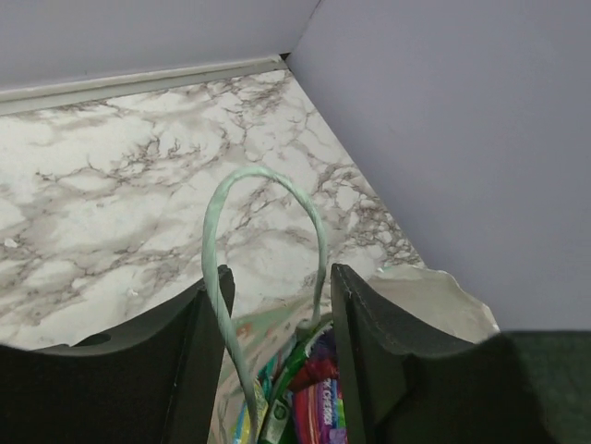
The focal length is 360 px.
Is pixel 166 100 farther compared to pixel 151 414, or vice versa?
pixel 166 100

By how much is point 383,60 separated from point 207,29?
28.7cm

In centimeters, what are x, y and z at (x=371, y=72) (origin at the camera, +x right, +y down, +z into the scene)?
(12.7, -26.8, 62.7)

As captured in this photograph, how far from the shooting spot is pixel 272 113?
2.021 ft

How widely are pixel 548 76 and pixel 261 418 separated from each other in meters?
0.52

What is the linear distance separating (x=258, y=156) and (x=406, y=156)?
10.53 inches

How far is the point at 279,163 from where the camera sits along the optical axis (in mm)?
575

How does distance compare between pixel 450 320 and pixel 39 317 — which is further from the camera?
pixel 39 317

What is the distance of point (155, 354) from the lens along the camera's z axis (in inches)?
2.67

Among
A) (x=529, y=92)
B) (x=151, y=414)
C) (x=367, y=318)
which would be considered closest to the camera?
(x=151, y=414)

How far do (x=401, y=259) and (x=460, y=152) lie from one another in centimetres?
19.9

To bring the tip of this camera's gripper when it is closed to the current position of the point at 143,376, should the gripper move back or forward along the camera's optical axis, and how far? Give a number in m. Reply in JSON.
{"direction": "back", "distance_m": 0.087}

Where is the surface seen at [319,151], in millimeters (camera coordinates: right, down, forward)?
(37, -132, 635)

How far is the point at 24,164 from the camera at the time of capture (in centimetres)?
38.9

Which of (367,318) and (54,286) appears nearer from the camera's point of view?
(367,318)

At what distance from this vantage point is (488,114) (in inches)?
20.77

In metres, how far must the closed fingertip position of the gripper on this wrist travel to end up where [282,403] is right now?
0.16

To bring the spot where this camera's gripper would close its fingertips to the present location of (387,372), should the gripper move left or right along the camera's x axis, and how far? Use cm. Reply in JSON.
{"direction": "right", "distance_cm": 2.3}

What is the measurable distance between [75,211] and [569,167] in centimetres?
62.2

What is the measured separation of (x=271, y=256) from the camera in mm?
497

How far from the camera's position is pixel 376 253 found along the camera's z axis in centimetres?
59.9

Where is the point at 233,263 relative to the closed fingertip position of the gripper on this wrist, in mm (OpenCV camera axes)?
(-77, 28, 315)

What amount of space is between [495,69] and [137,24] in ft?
1.58

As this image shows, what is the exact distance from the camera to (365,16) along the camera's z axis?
59.5 centimetres

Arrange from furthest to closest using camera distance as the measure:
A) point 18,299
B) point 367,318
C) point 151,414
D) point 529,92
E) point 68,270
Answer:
1. point 529,92
2. point 68,270
3. point 18,299
4. point 367,318
5. point 151,414

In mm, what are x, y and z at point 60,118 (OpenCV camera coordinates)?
(-286, -130, 430)

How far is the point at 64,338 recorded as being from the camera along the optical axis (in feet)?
1.12
